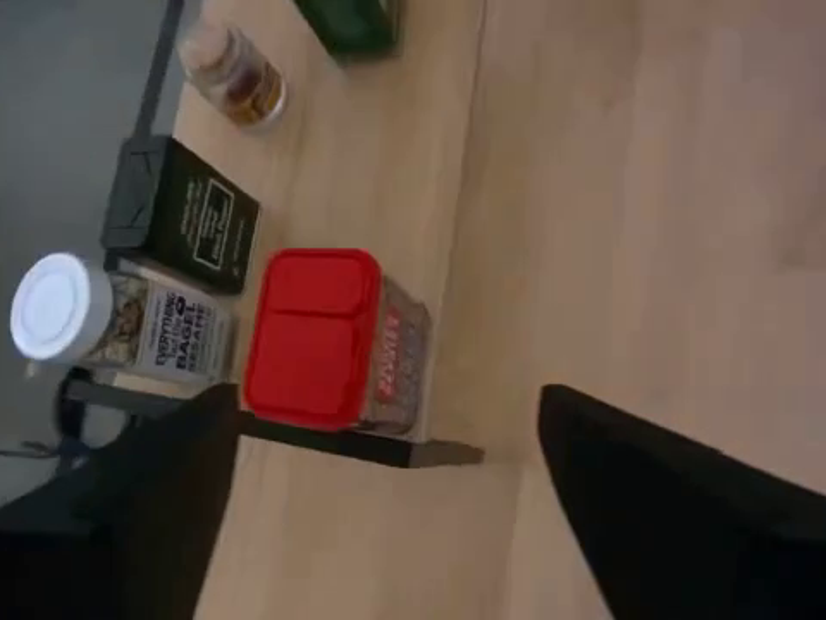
the white-lidded jar how wide
Answer in a sentence. It measures about 4.1 cm.
how long is the white-lidded jar actually, not in the image
Answer in a sentence. I'd put the white-lidded jar at 10.7 cm.
Given the white-lidded jar and the flat dark tin located at x=186, y=217, return the one closer to the camera. Answer in a sentence. The white-lidded jar is nearer the lens.
I want to know how far the square red-lidded tin located at x=322, y=336 is from the camera. Tell me briefly. About 19.9 cm from the camera.
